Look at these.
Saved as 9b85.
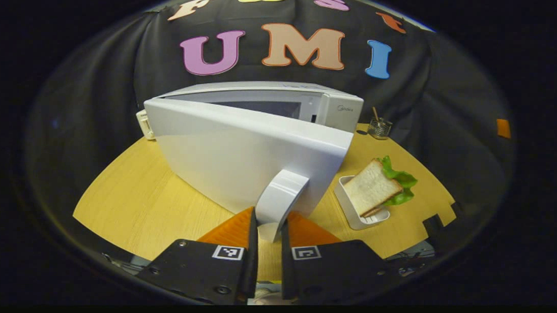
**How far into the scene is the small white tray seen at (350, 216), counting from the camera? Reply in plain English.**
Approximately 10.1 inches.

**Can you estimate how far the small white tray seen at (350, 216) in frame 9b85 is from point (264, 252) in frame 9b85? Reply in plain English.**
My estimate is 6.5 inches.

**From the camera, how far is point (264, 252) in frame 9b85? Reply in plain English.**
Somewhere near 8.3 inches.

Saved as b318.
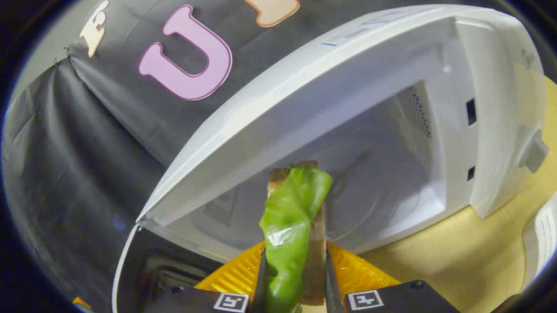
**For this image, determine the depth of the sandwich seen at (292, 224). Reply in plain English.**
Somewhere near 4.1 inches.

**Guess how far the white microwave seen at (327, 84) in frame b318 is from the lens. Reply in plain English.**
Approximately 3.1 inches.

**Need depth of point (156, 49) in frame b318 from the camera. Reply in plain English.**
It's roughly 15.9 inches from the lens.

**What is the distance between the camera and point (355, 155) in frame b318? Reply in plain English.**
I'd say 12.0 inches.

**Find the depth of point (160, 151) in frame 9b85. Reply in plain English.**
Around 18.2 inches.

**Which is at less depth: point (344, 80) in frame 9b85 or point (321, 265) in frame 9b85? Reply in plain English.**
Point (321, 265) in frame 9b85 sits closer.

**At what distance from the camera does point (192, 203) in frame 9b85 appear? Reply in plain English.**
Point (192, 203) in frame 9b85 sits about 11.2 inches away.

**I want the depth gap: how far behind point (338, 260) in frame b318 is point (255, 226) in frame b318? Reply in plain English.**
Point (255, 226) in frame b318 sits 7.2 inches further back.

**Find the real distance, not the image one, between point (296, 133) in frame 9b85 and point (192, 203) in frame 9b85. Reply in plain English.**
My estimate is 11.4 inches.

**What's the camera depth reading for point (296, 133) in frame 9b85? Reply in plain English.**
4.0 inches.

